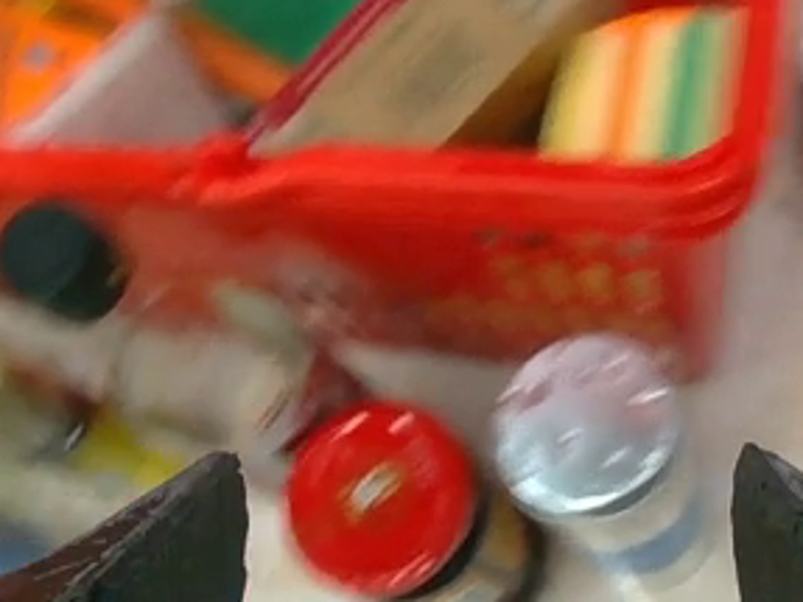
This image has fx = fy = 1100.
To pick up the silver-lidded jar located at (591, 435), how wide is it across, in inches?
2.3

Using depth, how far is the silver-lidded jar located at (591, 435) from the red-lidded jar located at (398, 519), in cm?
7.1

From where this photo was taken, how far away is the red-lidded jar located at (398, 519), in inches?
14.1

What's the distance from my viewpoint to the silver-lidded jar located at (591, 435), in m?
0.336

